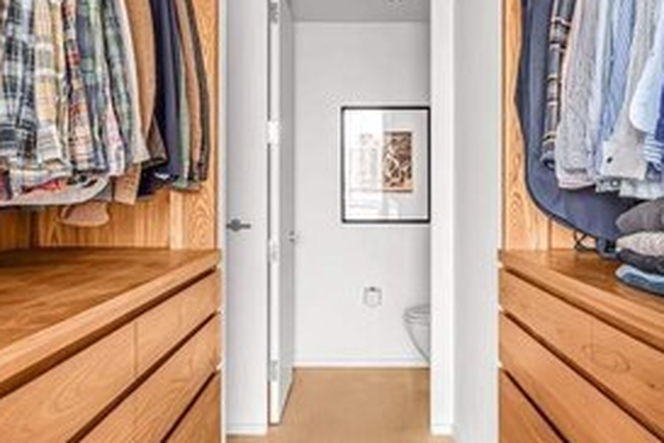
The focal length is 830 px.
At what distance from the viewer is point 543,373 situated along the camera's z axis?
182 centimetres

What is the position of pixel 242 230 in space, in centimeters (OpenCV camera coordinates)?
(-37, 3, 343)

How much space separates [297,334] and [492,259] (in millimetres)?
2349

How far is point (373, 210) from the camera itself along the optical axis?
467cm

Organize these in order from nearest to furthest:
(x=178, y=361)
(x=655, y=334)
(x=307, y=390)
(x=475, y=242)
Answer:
1. (x=655, y=334)
2. (x=178, y=361)
3. (x=475, y=242)
4. (x=307, y=390)

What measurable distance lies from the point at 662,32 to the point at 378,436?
2.55m

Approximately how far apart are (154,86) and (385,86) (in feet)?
9.56

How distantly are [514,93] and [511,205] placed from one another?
12.4 inches

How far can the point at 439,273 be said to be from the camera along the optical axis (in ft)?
11.4

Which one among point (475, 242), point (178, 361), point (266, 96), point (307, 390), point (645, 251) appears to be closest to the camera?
point (645, 251)

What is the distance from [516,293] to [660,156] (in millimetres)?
994

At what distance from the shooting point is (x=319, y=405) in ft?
12.7

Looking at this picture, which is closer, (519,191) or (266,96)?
(519,191)

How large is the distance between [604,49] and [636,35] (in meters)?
0.15

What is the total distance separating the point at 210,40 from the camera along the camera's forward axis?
2385 millimetres

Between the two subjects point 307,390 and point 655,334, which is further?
point 307,390

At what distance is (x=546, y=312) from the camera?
181cm

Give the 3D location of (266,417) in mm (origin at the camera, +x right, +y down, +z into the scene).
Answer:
(-269, 812, 3463)

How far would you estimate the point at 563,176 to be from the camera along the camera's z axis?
173 cm

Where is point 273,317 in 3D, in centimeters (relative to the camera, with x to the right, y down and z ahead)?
(-25, 41, 355)

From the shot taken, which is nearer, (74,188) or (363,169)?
(74,188)

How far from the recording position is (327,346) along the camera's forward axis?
4.66 m

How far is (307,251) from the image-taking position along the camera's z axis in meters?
4.66
